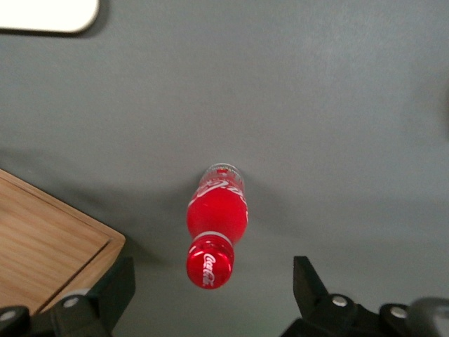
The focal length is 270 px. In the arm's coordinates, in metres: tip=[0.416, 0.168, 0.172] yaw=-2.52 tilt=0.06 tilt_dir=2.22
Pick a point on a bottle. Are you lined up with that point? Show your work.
Bottle: at (217, 210)
Where the gripper would land: (210, 261)
Gap right in the picture ≈ 0.002 m
Gap up in the picture ≈ 0.013 m
Picture right, in the arm's axes = (cos(yaw), sin(yaw)) = (cos(-2.52), sin(-2.52)) = (-0.813, -0.582)
Picture up, in the arm's axes = (-sin(yaw), cos(yaw)) = (0.582, -0.813)
Move = gap right · picture right + gap up · picture up = 0.002 · (-0.813, -0.582) + 0.013 · (0.582, -0.813) = (0.006, -0.012) m
New position = tip + move = (0.416, 0.168) + (0.006, -0.012) = (0.422, 0.156) m
Length of the move = √(0.006² + (-0.012)²) = 0.013 m
Lined up (within 0.02 m)? 0.013 < 0.02, so yes
